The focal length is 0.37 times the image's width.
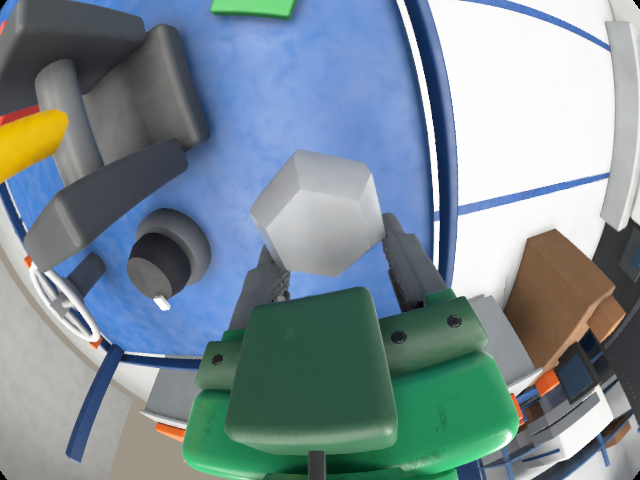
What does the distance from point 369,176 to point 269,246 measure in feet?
0.207

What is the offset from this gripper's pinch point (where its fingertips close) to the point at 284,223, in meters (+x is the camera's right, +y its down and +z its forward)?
(-0.024, -0.011, -0.049)

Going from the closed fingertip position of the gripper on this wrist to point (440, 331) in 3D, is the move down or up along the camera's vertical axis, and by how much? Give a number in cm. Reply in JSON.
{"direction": "down", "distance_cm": 2.4}

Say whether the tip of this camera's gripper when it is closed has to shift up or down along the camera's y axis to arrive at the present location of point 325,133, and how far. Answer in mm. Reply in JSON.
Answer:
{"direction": "up", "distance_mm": 121}

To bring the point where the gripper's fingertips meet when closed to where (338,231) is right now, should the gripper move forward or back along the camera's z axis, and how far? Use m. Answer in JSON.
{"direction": "back", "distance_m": 0.047}

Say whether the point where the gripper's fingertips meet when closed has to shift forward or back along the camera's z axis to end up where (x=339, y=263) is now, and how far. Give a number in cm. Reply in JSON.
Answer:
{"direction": "back", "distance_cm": 3.7}

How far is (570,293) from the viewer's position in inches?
34.98

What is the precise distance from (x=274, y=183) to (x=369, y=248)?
0.057 metres

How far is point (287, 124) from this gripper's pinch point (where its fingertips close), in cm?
16.0

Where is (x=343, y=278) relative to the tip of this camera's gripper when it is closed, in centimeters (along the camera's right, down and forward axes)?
(2.8, 5.6, 20.0)

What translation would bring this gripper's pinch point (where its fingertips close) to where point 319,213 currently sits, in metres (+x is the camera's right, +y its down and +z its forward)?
(-0.008, -0.015, -0.052)

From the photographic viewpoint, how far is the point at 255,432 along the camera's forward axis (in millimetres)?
30

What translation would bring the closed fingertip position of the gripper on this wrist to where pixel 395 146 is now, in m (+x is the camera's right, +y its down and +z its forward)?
(0.080, -0.112, 0.095)

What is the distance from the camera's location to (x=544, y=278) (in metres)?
1.169

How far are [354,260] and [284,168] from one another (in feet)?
0.189

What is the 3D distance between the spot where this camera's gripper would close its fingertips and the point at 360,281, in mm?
220

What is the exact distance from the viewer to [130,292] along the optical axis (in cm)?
38.8

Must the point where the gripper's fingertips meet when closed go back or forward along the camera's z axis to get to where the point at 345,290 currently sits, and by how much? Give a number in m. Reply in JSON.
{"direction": "back", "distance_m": 0.103}

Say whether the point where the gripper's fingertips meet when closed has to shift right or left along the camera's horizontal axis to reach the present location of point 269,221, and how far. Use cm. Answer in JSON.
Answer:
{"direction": "left", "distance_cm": 3.1}

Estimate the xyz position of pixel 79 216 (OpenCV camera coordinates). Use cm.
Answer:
(-14.0, -1.4, 8.7)
